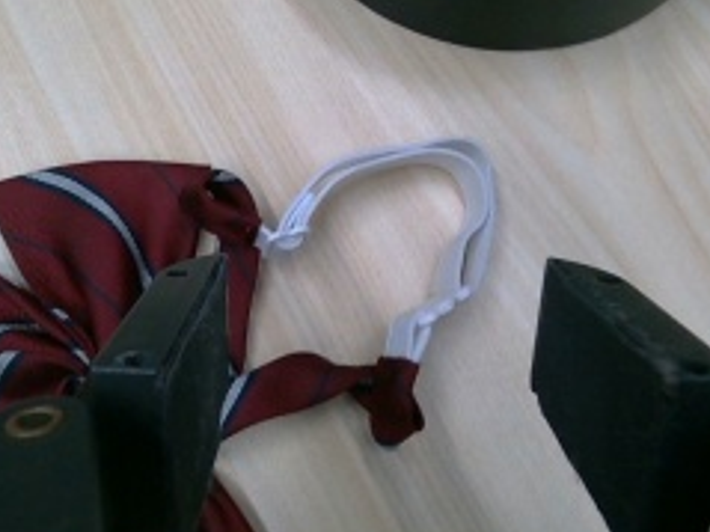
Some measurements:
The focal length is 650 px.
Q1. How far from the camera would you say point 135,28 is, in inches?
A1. 7.3 in.

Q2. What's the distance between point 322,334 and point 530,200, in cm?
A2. 7.1 cm.

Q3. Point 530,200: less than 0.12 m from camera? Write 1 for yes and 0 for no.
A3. 0

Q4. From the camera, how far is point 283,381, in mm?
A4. 159 mm.

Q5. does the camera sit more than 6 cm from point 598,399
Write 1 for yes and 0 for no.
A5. 1

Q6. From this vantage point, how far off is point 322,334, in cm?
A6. 17.3 cm.

